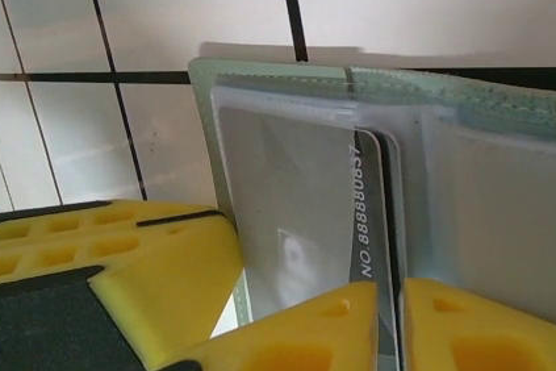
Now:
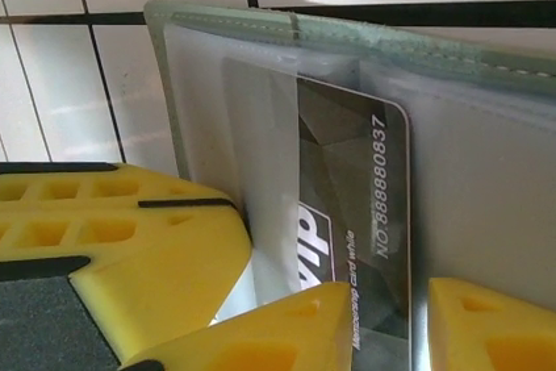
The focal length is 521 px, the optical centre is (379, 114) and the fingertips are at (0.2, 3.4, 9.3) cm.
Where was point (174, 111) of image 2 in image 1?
[220, 167]
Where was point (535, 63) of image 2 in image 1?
out of view
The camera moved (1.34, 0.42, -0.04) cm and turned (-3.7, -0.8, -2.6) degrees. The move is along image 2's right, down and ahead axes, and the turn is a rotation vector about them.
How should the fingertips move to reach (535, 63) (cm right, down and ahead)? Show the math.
In image 1: out of view, so can't triangulate
Estimated depth ≈ 7.5 cm
Right of the camera = (x - centre x) × depth / focal length = (535 - 379) × 7.5 / 521 = 2.2 cm
Down from the camera = (y - centre y) × depth / focal length = (63 - 114) × 7.5 / 521 = -0.7 cm
Offset = (right, down, depth) - fingertips = (2.2, -0.7, 7.5) - (0.2, 3.4, 9.3) = (2.0, -4.1, -1.8) cm
If I closed now, would that point be between the fingertips? no
